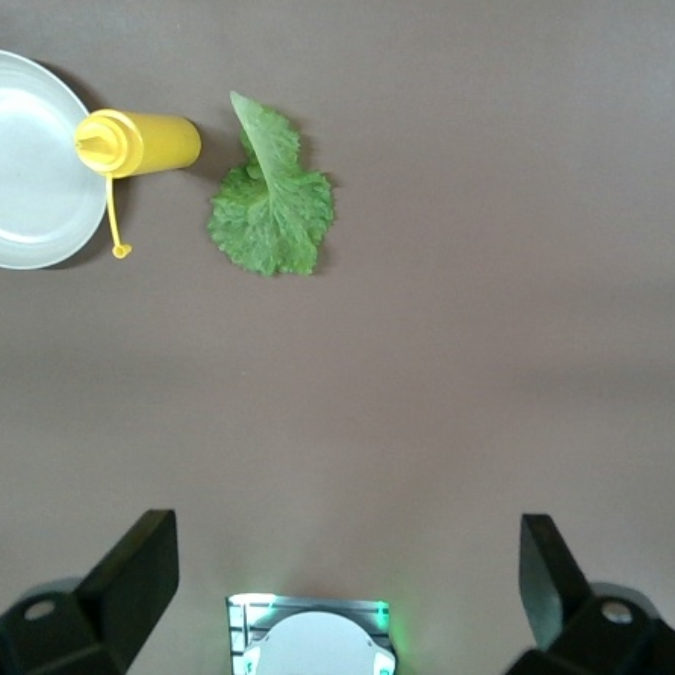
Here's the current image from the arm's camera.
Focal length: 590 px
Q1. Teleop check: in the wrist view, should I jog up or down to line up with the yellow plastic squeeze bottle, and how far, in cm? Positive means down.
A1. -14.9

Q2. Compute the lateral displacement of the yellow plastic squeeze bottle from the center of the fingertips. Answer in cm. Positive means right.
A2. -17.6

